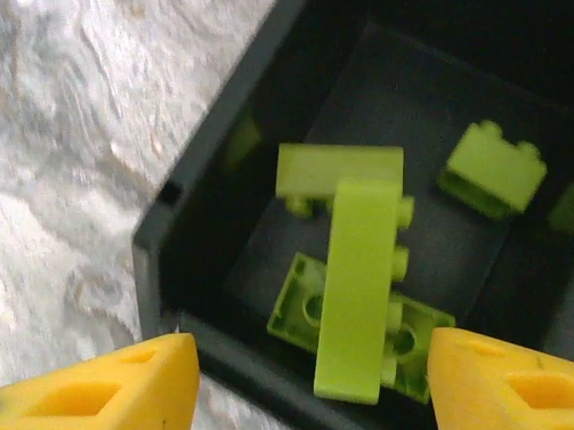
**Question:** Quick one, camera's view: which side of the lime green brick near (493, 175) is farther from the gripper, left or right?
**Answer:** right

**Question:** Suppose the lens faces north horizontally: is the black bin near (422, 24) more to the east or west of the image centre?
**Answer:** east

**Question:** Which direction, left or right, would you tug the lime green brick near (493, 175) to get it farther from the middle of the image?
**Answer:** right

